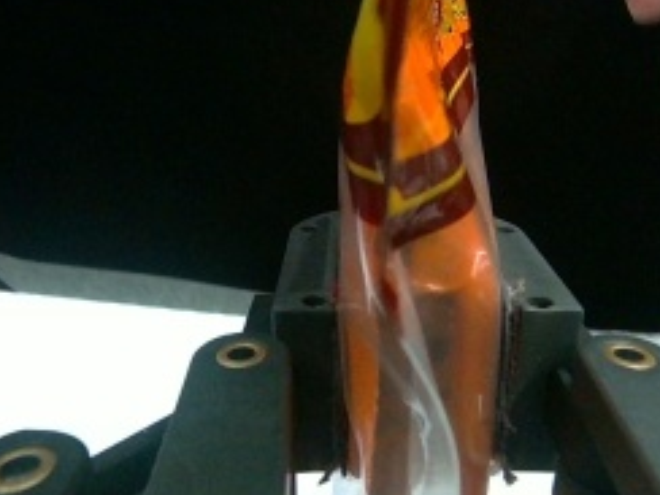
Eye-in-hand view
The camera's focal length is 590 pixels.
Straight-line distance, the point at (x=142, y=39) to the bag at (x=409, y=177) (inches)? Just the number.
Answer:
39.2
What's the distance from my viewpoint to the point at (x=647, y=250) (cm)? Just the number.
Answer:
108.5
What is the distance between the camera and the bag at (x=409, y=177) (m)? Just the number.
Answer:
0.073
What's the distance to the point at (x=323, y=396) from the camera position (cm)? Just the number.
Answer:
8.0
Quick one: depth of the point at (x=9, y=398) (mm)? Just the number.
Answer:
338
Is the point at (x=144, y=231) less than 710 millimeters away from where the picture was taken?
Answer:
no
